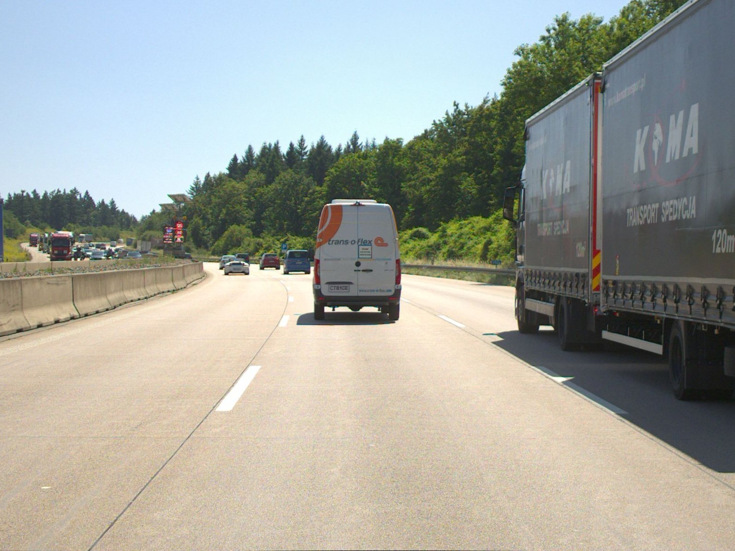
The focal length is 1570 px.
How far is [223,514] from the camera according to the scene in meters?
9.45

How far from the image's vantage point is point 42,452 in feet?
40.0

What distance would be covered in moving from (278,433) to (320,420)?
1243mm

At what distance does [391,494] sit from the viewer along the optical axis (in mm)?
10235

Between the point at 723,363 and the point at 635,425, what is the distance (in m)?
1.07

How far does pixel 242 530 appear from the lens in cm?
877

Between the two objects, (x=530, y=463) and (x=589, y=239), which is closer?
(x=530, y=463)

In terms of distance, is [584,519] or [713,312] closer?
[584,519]

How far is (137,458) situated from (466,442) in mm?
2810

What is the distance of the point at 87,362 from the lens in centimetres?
2215

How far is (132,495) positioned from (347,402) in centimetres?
658

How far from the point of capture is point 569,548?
846 cm

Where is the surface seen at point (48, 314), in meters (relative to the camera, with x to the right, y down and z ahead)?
(-6.50, 0.79, 32.15)

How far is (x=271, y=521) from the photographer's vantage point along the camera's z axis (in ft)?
29.8

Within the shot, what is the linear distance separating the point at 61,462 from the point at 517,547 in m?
4.48

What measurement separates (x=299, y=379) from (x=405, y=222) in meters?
14.0

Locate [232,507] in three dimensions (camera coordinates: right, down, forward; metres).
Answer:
(-0.82, 1.40, 9.60)

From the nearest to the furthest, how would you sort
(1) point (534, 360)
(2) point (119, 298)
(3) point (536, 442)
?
1. (3) point (536, 442)
2. (1) point (534, 360)
3. (2) point (119, 298)

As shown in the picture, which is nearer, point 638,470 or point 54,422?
point 638,470

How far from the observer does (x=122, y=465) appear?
37.6 ft

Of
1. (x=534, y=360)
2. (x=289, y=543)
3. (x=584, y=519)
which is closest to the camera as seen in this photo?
(x=289, y=543)

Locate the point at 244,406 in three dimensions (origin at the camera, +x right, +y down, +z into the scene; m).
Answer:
(-1.26, 1.34, 16.12)

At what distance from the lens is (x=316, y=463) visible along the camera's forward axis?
11669mm
